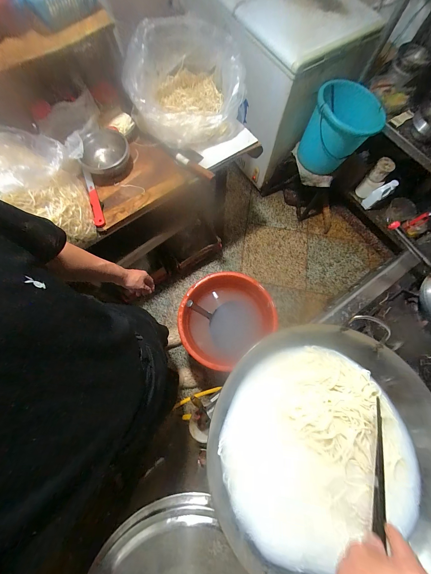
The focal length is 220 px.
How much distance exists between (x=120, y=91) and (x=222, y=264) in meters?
1.04

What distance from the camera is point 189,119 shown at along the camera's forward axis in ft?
2.77

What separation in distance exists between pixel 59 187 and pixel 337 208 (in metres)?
1.66

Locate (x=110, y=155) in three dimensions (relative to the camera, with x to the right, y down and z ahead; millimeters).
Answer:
(-431, -540, 902)

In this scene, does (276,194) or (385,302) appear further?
(276,194)

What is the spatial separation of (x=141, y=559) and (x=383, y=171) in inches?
76.01

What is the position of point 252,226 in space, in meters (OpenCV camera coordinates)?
(0.273, -0.453, 1.647)

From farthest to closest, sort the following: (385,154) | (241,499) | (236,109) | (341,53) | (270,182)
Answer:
(270,182) → (385,154) → (341,53) → (236,109) → (241,499)

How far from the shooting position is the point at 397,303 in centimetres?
71.4

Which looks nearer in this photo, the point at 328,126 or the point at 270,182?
the point at 328,126

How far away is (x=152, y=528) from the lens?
544 mm

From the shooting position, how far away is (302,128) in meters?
1.21

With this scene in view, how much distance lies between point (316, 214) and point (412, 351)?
121.1 cm

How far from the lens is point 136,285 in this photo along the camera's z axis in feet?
2.23

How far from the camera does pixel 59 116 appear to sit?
3.065ft

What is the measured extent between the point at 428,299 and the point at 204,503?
0.88 metres

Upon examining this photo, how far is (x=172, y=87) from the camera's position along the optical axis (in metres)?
0.97

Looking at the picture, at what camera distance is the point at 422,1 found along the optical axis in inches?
36.25

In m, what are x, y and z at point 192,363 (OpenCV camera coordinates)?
(-0.147, 0.478, 1.389)

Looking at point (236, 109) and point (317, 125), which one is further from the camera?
point (317, 125)

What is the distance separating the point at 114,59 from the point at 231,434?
1.27 meters

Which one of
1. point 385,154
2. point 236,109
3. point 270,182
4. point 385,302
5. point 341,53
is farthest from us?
point 270,182

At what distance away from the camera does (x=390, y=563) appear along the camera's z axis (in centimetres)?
21.9
